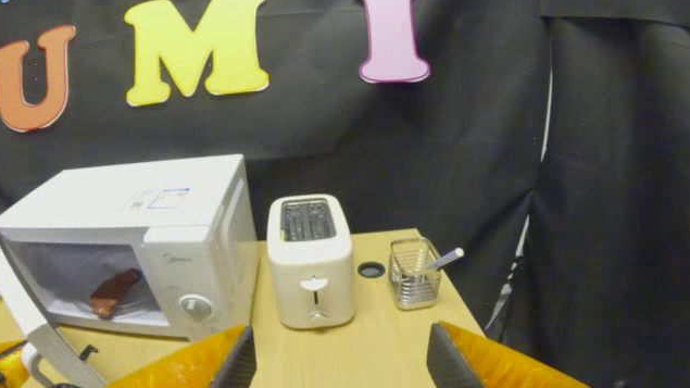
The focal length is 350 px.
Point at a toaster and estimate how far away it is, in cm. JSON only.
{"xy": [309, 258], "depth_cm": 48.0}
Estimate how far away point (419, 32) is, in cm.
75.5
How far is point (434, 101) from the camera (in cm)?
83.0
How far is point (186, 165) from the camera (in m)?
0.595
